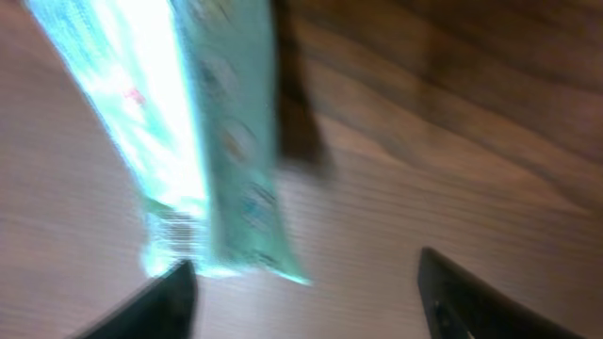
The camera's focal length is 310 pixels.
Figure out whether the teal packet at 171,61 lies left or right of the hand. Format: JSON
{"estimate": "left"}
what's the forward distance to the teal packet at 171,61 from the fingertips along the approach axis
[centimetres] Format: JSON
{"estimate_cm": 1.0}
